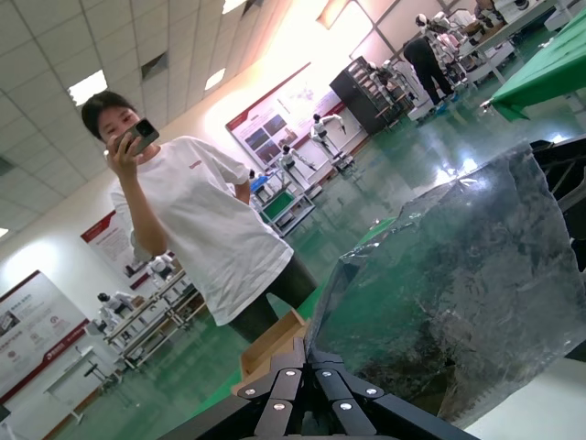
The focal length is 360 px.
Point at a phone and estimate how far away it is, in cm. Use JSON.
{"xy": [143, 128], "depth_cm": 112.7}
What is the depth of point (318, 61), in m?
9.386
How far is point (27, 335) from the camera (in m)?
7.208
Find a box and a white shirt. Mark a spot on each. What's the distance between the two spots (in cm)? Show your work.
Box: at (276, 341), depth ≈ 120.8 cm
White shirt: at (233, 256), depth ≈ 128.7 cm
Offset across the image ≈ 32.0 cm
Depth offset = 128.7 - 120.8 = 7.9 cm
Total distance = √(offset across the image² + depth offset²) = √(32.0² + 7.9²) = 33.0 cm
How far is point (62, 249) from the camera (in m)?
7.602
